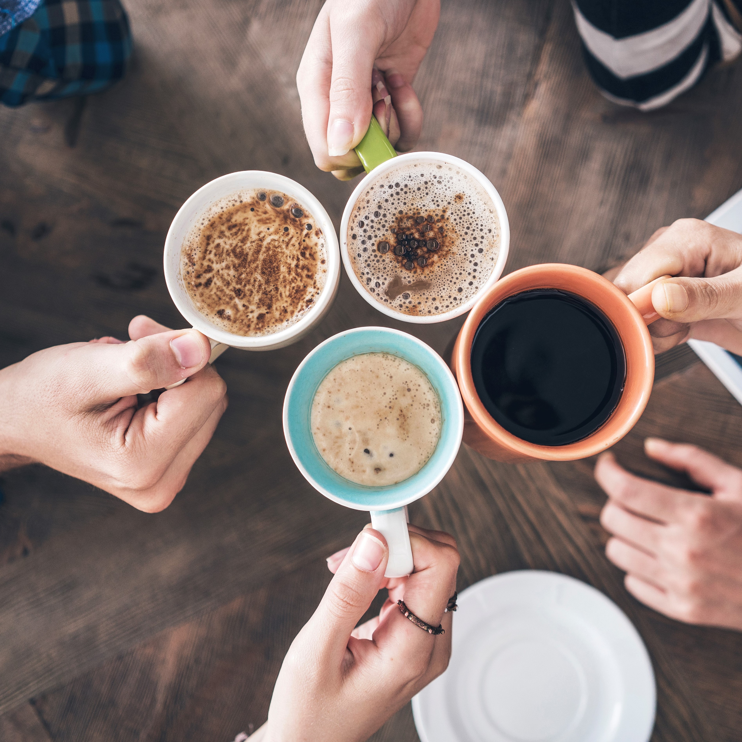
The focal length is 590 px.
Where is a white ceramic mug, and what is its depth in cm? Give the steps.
Position in the image: (191, 220)
Edges: (234, 173), (262, 349)
Size in pixels = √((262 − 234)² + (349 − 173)²) = 178 px
Actual size ≈ 8.3 cm
Distance from the camera = focal length × actual size ÷ size in pixels = 590 × 8.3 ÷ 178 = 27.5 cm
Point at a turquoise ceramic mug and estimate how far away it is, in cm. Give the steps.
Position in the image: (348, 490)
Edges: (352, 329), (401, 574)
Size in pixels = √((401 − 352)² + (574 − 329)²) = 250 px
Actual size ≈ 11.4 cm
Distance from the camera = focal length × actual size ÷ size in pixels = 590 × 11.4 ÷ 250 = 26.9 cm
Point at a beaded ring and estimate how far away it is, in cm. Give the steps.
Position in the image: (421, 622)
Edges: (405, 617), (455, 610)
Size in pixels = √((455 − 405)² + (617 − 610)²) = 50 px
Actual size ≈ 2.4 cm
Distance from the camera = focal length × actual size ÷ size in pixels = 590 × 2.4 ÷ 50 = 28.3 cm
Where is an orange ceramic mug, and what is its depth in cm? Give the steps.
Position in the image: (628, 333)
Edges: (466, 443), (666, 277)
Size in pixels = √((666 − 466)² + (443 − 277)²) = 260 px
Actual size ≈ 11.2 cm
Distance from the camera = focal length × actual size ÷ size in pixels = 590 × 11.2 ÷ 260 = 25.4 cm
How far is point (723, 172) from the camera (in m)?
0.358
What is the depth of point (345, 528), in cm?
34.9
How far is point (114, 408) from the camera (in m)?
0.295
